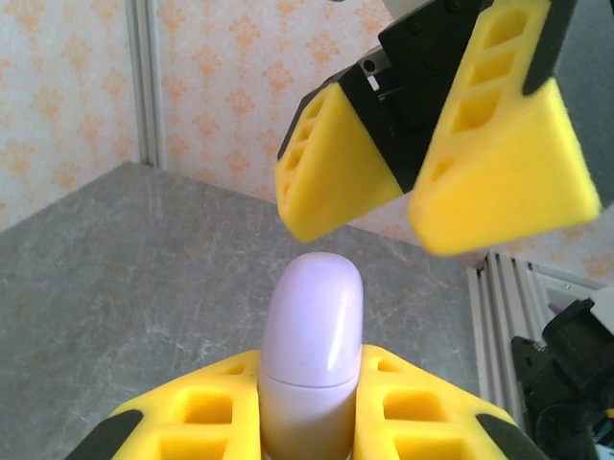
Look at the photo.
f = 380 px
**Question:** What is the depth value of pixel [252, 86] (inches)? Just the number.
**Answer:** 27.4

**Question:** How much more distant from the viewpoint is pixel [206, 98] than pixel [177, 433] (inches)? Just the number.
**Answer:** 26.8

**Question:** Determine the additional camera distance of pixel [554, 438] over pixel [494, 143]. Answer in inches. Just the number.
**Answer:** 13.2

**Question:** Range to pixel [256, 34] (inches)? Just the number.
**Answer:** 25.4

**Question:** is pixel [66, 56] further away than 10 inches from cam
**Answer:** Yes.

